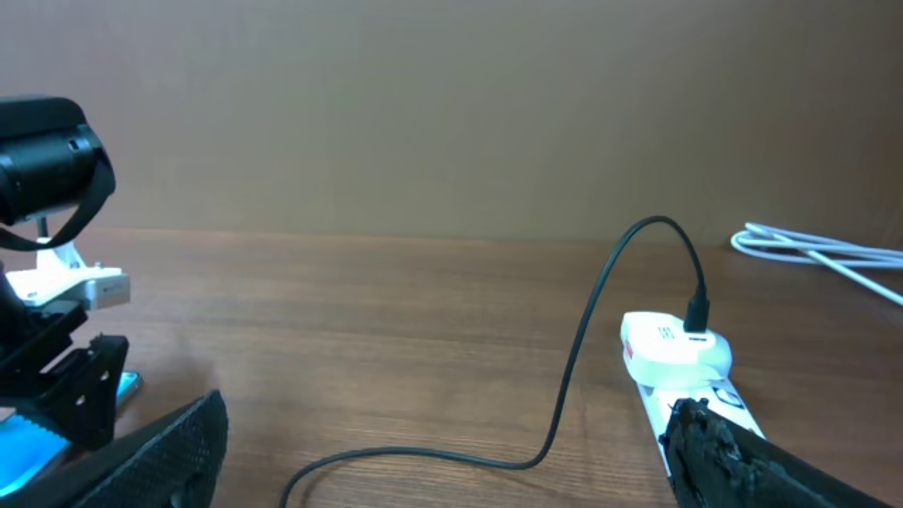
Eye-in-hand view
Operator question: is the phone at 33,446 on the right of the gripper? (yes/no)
no
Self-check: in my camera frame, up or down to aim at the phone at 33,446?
down
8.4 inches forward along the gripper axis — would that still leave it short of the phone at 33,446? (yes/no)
no
